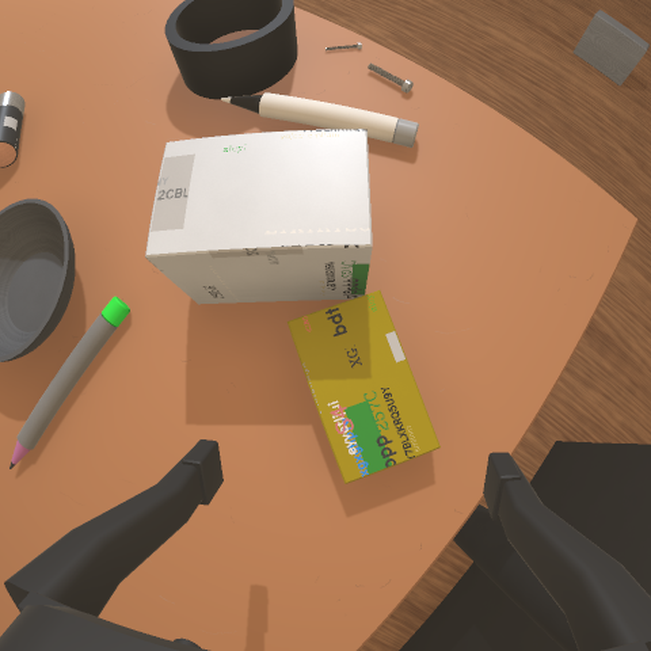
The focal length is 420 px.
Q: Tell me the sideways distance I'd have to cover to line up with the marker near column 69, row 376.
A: Left: 16.9 centimetres
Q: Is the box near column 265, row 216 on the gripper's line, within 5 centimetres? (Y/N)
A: N
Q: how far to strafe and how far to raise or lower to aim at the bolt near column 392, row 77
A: Right: 1.5 centimetres / up: 19.0 centimetres
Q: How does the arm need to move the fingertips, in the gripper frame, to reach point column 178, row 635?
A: Left: 10.6 centimetres / down: 13.9 centimetres / forward: 1.7 centimetres
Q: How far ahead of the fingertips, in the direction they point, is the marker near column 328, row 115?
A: 14.5 centimetres
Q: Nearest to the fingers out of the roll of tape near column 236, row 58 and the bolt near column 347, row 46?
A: The roll of tape
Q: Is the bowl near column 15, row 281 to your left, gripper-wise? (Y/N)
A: Y
